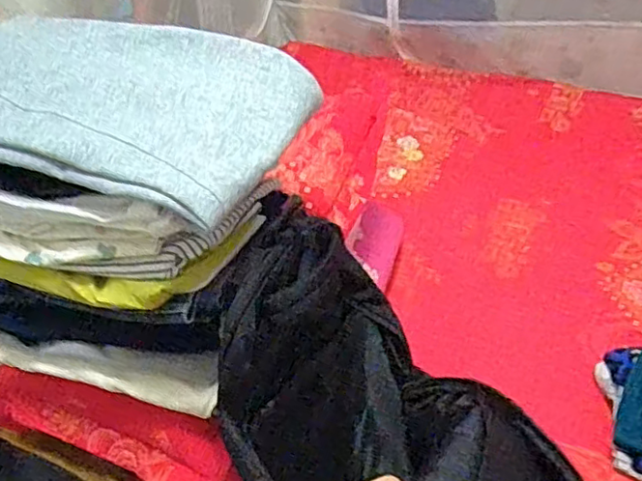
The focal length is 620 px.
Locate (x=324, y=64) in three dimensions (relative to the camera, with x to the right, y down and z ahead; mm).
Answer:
(-1, -507, 1836)

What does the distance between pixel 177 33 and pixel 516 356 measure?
0.748 m

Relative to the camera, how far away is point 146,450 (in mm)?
766

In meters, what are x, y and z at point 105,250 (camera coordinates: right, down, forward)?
(-0.233, 0.011, 0.641)

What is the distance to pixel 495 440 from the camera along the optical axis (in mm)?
705

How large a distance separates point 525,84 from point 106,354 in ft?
4.478

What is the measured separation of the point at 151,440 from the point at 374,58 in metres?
1.353

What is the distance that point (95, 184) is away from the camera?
1.949 ft

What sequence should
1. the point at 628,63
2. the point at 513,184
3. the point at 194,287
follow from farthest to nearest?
the point at 628,63 > the point at 513,184 > the point at 194,287

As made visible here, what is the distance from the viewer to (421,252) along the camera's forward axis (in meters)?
1.260

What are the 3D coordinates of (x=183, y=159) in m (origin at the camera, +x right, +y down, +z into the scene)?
(-0.136, -0.078, 0.591)

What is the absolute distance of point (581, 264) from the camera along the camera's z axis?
126.7 cm

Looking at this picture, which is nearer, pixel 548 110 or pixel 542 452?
pixel 542 452

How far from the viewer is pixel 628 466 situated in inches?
36.00

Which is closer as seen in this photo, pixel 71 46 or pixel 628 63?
pixel 71 46

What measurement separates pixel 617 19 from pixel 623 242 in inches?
24.14

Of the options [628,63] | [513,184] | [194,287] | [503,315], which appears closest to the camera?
[194,287]

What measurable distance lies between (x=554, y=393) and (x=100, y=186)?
0.782 m

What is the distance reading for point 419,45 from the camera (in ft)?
5.801

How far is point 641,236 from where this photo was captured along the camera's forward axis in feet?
4.337

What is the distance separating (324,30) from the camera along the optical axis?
6.068ft

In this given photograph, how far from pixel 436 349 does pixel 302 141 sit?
0.416 meters

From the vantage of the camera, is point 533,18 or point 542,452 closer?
point 542,452
